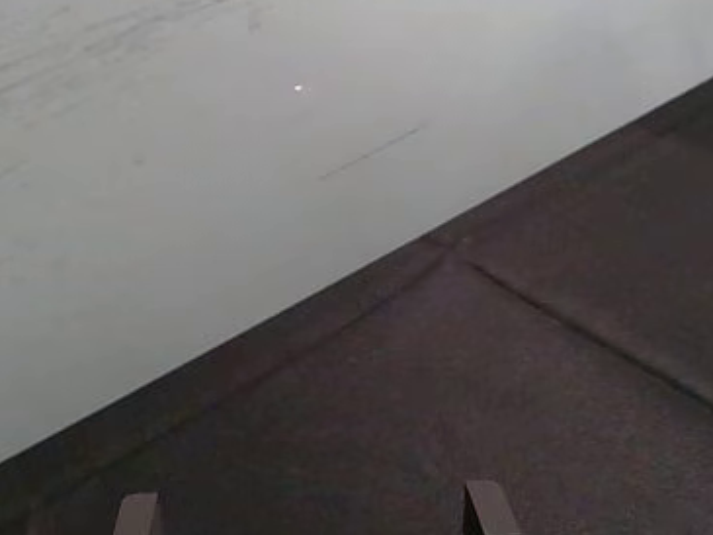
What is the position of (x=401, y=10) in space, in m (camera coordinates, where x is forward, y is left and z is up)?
(0.665, -0.038, 0.223)

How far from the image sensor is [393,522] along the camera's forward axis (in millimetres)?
370

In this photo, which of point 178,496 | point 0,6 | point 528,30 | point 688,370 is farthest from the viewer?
point 528,30

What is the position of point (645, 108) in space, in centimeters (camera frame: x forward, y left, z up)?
(80.3, -29.1, 16.2)

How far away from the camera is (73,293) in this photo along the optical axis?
0.643 meters

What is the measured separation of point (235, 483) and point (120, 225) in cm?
28.6

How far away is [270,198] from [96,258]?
0.519ft

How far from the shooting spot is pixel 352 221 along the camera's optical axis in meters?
0.715

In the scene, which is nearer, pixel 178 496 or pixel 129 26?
pixel 178 496

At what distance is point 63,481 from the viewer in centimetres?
50.2

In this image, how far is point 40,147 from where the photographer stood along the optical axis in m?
0.594

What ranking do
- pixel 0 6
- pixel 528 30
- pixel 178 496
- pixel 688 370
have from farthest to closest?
1. pixel 528 30
2. pixel 0 6
3. pixel 178 496
4. pixel 688 370

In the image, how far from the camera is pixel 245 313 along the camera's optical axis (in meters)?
0.704

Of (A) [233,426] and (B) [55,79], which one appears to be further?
(B) [55,79]

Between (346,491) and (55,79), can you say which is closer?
(346,491)

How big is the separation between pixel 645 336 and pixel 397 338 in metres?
0.154

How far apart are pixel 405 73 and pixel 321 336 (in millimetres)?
276

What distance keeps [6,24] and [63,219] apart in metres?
0.160

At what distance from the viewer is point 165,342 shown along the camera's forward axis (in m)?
0.685

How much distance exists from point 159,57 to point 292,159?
0.472 ft

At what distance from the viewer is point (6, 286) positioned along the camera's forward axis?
0.622 m

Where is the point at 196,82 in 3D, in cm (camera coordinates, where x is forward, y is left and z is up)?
(62.2, 13.2, 15.2)

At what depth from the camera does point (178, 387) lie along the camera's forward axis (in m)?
0.541
